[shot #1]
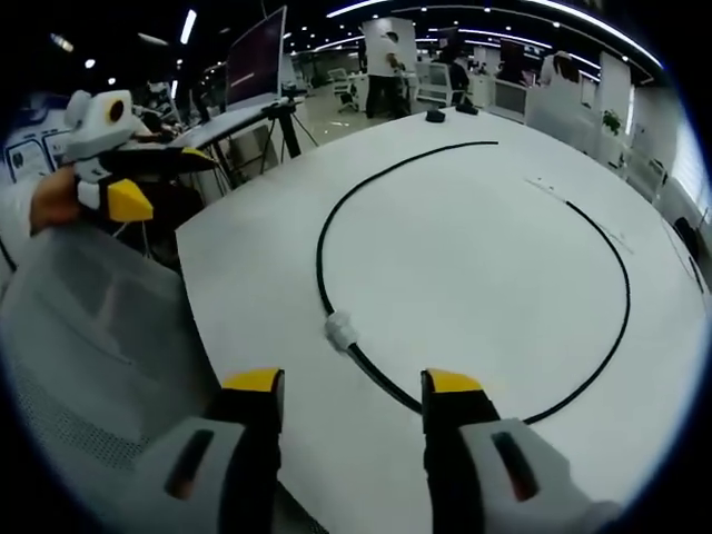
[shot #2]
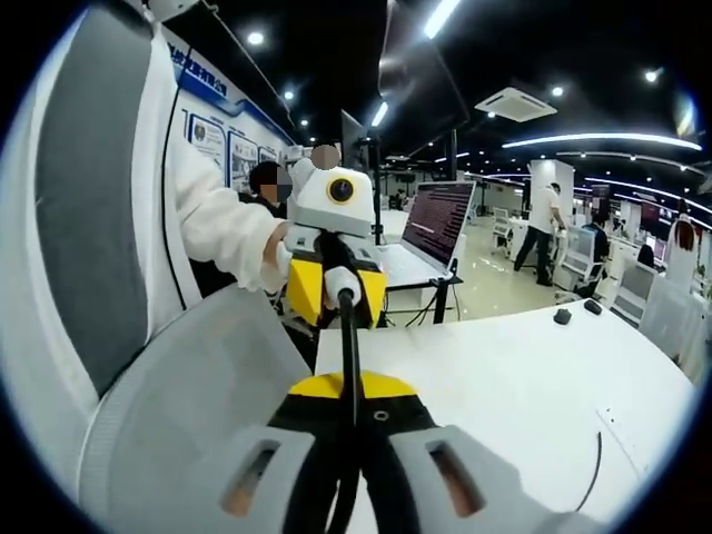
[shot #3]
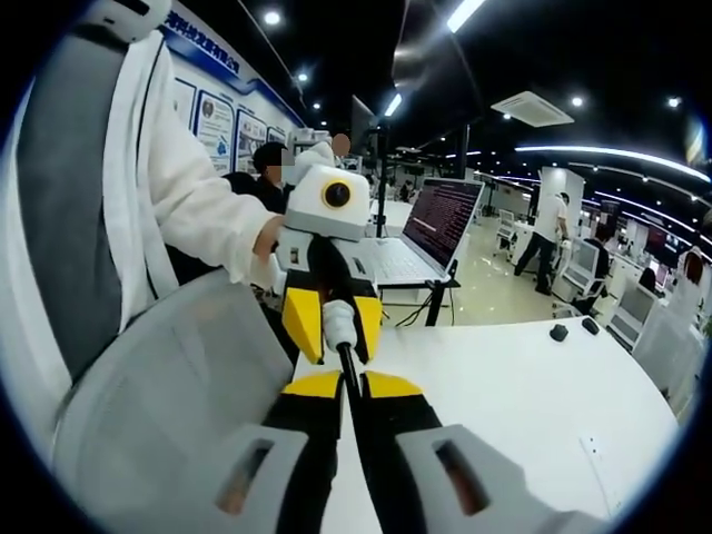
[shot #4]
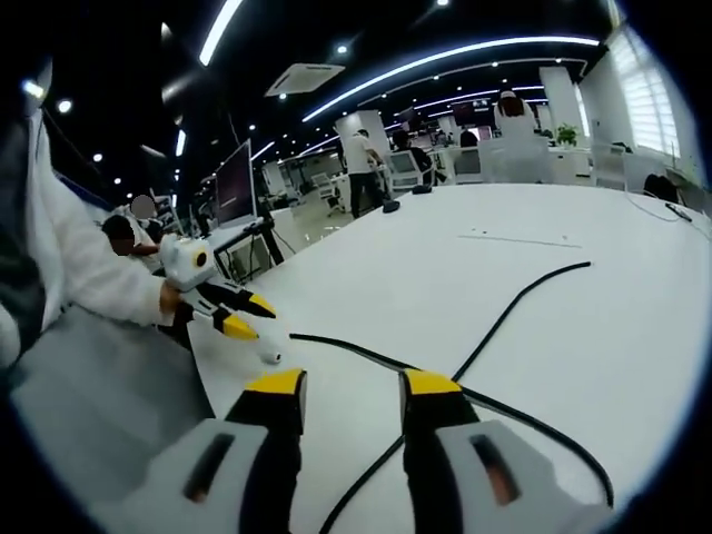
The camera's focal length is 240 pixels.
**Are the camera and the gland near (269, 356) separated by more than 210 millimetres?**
yes

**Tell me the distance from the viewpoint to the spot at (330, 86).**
about 3511 millimetres

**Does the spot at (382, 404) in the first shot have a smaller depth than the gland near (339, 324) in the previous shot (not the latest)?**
no

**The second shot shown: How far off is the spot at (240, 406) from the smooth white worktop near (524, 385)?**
about 531 millimetres

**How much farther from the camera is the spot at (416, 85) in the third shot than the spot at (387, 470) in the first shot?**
374 millimetres

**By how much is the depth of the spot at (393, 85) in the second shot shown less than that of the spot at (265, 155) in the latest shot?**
4636 millimetres

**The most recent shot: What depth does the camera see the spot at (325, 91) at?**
about 3698 millimetres

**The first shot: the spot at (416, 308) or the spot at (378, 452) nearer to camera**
the spot at (378, 452)

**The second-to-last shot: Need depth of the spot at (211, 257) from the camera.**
about 278 millimetres

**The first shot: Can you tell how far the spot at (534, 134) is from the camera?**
about 583 millimetres

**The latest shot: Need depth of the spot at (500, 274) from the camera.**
about 331 millimetres

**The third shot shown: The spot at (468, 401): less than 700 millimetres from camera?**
yes

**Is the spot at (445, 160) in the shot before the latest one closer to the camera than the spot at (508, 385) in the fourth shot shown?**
no

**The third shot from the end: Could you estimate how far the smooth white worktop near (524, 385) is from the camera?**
about 358 millimetres

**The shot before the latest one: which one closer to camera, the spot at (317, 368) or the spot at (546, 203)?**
the spot at (317, 368)

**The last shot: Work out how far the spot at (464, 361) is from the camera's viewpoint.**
about 221 millimetres

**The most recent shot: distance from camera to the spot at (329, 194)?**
about 4701 millimetres

